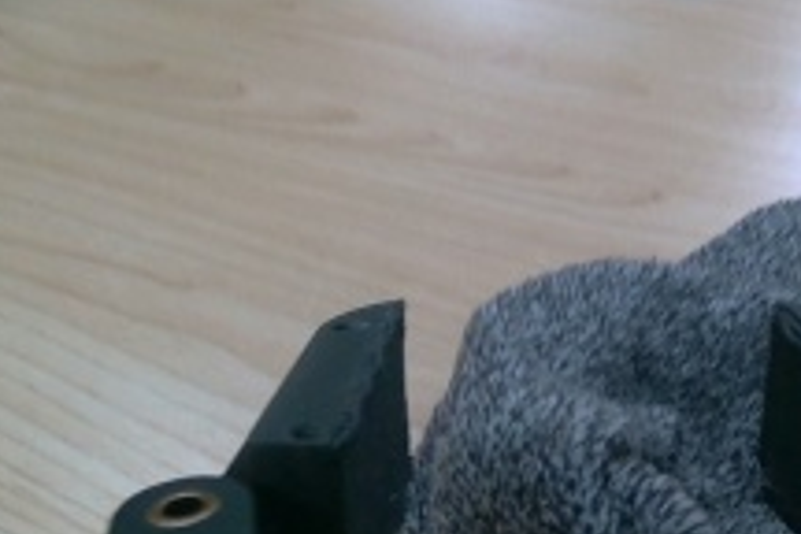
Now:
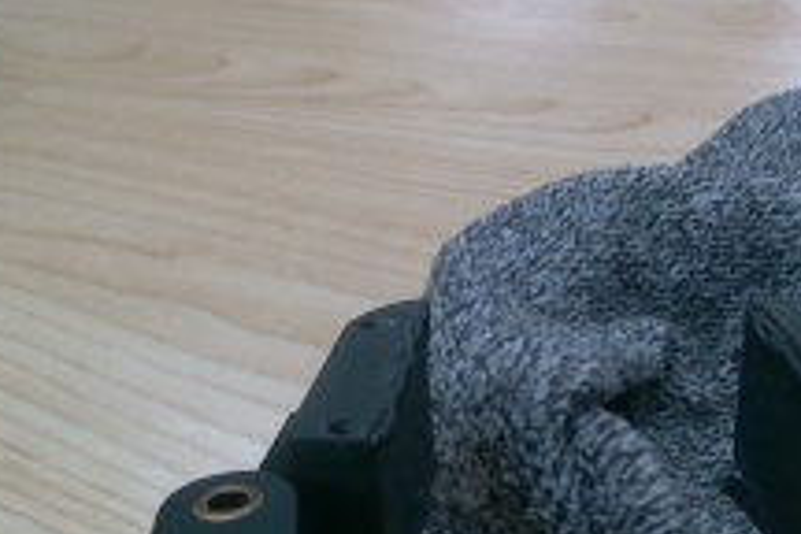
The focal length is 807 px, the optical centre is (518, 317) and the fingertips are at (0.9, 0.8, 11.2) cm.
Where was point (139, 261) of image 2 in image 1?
[153, 289]
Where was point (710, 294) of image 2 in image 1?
[716, 394]
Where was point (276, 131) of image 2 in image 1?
[294, 168]
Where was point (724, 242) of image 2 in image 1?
[735, 348]
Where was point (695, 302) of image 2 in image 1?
[701, 399]
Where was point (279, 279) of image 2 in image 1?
[296, 322]
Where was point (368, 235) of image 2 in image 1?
[386, 286]
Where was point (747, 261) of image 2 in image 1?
[754, 367]
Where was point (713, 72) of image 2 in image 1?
[720, 157]
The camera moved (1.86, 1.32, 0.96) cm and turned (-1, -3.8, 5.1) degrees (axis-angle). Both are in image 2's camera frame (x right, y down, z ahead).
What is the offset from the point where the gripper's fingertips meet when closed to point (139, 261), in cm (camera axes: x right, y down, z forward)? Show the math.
Same point in image 1: (153, 289)
Lens distortion: small
With the camera's turn undone = (153, 289) rotated by (1, 3.8, -5.1) degrees = (214, 305)
Parallax in x = 214 - 139 = 75 px
Pixels from centre = 214 - 518 = -304 px
Depth = (focal length * move right - pixels from centre * move ahead) / parallax = (807 * 1.86 - (-304) * 0.96) / 75 = (1501.02 - (-291.84)) / 75 = 1792.86 / 75 = 23.9 cm
Right of the camera = (x - centre x) * depth / focal length = (139 - 518) * 23.9 / 807 = -11.2 cm
Down from the camera = (y - centre y) * depth / focal length = (261 - 317) * 23.9 / 807 = -1.7 cm
From the fingertips = (right, down, depth) - fingertips = (-11.2, -1.7, 23.9) - (0.9, 0.8, 11.2) = (-12.1, -2.5, 12.7) cm
Would the fingertips close on that exact spot? no
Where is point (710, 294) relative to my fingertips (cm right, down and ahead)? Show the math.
Same point in image 1: (716, 394)
Lens distortion: small
With the camera's turn undone = (716, 394) rotated by (1, 3.8, -5.1) degrees = (779, 361)
Parallax in x = 779 - 710 = 69 px
Pixels from centre = 779 - 518 = 261 px
Depth = (focal length * move right - pixels from centre * move ahead) / parallax = (807 * 1.86 - 261 * 0.96) / 69 = (1501.02 - 250.56) / 69 = 1250.46 / 69 = 18.1 cm
Right of the camera = (x - centre x) * depth / focal length = (710 - 518) * 18.1 / 807 = 4.3 cm
Down from the camera = (y - centre y) * depth / focal length = (294 - 317) * 18.1 / 807 = -0.5 cm
From the fingertips = (right, down, depth) - fingertips = (4.3, -0.5, 18.1) - (0.9, 0.8, 11.2) = (3.4, -1.3, 6.9) cm
Would the fingertips close on that exact spot? no
